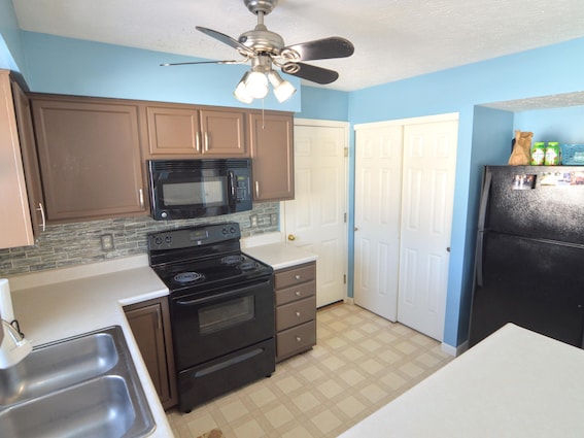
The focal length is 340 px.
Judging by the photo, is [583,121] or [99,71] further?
[583,121]

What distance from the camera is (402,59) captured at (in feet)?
7.61

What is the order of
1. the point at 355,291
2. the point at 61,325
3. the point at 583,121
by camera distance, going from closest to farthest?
the point at 61,325 < the point at 583,121 < the point at 355,291

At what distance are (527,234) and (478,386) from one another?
63.9 inches

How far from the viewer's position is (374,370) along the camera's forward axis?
8.65 feet

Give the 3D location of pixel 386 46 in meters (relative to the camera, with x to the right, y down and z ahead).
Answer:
(0.59, -1.06, 2.06)

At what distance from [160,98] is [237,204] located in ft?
2.82

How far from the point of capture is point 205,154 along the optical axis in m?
2.40

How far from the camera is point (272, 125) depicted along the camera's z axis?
2672 millimetres

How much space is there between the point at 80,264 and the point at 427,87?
2.89 metres

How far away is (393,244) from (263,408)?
1.84m

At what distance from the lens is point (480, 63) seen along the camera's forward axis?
7.80 feet

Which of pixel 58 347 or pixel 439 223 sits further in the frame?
pixel 439 223

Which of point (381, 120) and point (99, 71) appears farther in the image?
point (381, 120)

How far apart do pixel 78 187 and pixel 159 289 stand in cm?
76

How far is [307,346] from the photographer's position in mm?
2850

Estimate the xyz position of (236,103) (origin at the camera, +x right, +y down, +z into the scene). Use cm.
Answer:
(-40, -83, 245)

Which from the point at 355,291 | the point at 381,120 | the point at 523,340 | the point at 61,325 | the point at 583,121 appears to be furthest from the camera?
the point at 355,291

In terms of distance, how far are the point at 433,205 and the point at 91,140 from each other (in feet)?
8.43

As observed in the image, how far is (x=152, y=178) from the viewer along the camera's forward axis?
220 centimetres

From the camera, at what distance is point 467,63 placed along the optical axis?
7.97 feet

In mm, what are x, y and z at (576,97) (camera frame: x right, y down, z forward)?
(1840, -786, 2116)

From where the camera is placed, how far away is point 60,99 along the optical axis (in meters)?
1.95
